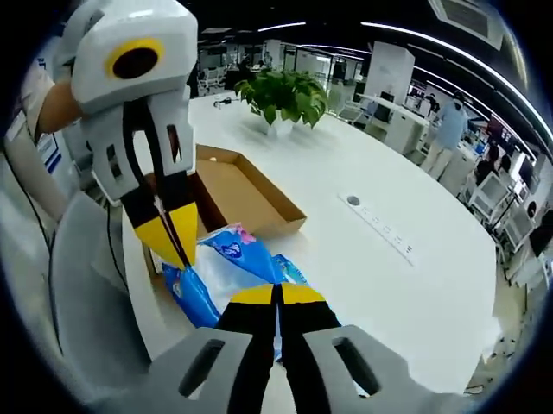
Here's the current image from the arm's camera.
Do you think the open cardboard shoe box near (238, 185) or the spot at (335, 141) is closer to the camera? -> The open cardboard shoe box near (238, 185)
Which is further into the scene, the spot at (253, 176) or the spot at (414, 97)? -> The spot at (414, 97)
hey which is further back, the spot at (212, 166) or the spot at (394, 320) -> The spot at (212, 166)
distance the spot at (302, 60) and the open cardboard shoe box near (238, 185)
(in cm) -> 652.3 cm
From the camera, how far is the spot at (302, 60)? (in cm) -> 473.4 cm
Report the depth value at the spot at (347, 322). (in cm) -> 25.5 cm
